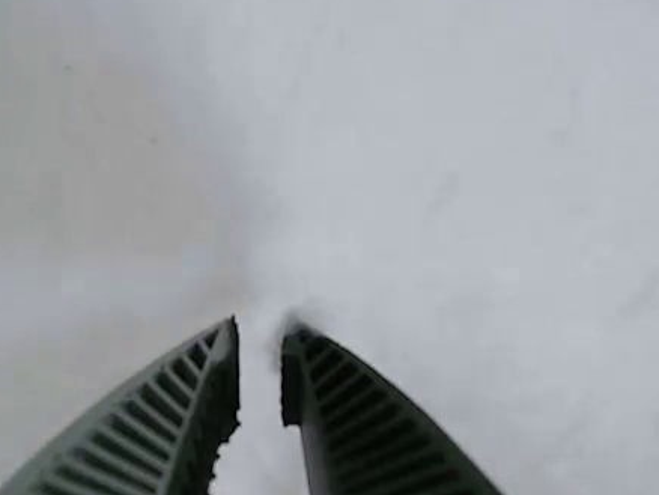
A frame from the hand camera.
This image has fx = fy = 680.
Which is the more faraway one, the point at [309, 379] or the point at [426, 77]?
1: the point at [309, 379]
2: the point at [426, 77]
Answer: 2: the point at [426, 77]
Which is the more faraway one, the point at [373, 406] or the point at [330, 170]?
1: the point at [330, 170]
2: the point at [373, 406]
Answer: 1: the point at [330, 170]
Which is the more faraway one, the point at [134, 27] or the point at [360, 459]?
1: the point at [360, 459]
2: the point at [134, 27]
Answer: 2: the point at [134, 27]
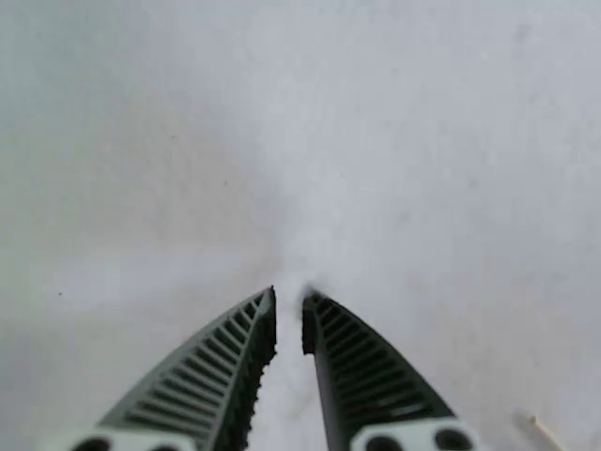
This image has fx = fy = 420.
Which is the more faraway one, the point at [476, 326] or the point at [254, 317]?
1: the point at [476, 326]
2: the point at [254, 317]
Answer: 1: the point at [476, 326]
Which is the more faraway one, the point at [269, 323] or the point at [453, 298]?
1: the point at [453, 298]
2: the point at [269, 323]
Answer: 1: the point at [453, 298]
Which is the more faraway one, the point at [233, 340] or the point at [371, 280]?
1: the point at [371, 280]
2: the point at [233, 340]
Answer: 1: the point at [371, 280]
